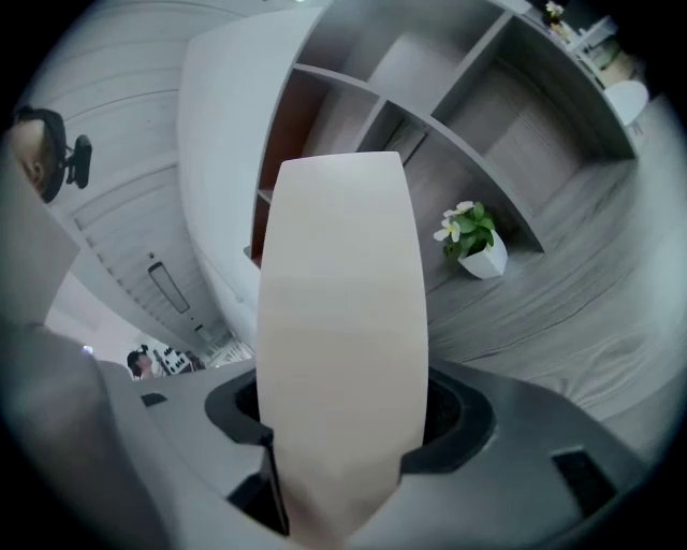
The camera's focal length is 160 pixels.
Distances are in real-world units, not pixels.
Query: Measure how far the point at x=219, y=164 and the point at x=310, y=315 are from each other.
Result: 103.7 centimetres
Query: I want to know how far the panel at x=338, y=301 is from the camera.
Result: 6.4 centimetres
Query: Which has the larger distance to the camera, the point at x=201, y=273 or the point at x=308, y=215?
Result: the point at x=201, y=273
